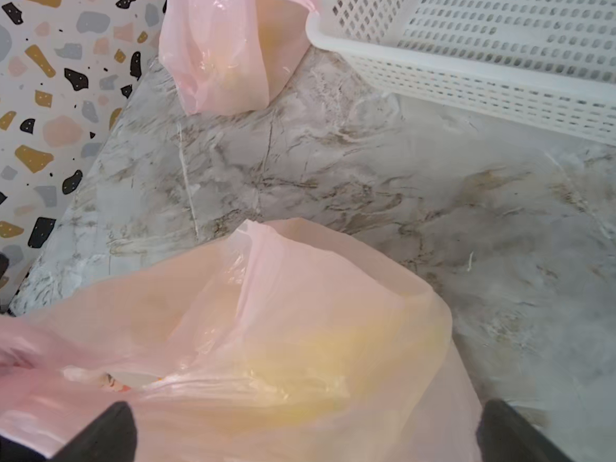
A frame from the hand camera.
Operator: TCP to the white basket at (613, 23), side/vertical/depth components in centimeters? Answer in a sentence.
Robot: You'd move 29 centimeters to the right, 9 centimeters up and 32 centimeters forward.
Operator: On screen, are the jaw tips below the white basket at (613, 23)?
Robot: Yes.
